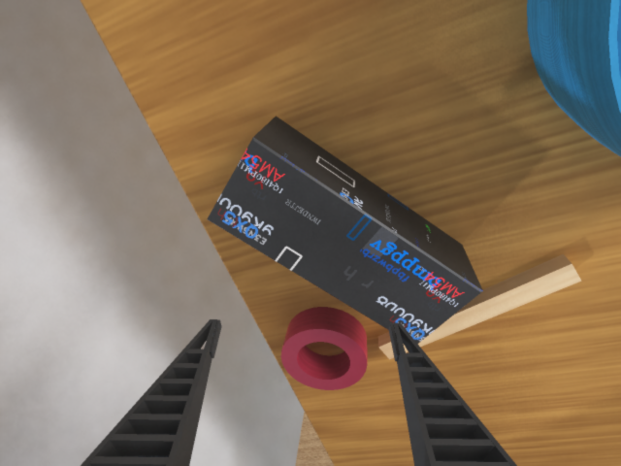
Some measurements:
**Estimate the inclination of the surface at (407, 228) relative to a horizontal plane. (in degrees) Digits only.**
90

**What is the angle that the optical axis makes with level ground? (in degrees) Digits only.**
60

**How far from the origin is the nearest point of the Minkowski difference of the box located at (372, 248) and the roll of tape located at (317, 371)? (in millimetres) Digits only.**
33

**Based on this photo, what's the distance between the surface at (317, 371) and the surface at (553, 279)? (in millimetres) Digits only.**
141

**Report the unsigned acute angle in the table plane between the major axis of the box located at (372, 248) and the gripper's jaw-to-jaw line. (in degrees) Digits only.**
32

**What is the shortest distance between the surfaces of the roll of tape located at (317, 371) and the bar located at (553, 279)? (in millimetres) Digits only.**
7

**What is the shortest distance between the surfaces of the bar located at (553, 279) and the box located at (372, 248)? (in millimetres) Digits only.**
19

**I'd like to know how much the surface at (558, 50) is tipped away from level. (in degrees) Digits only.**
86

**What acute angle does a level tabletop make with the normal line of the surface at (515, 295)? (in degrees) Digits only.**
90

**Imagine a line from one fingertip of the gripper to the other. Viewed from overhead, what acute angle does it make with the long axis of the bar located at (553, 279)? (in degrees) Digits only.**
40

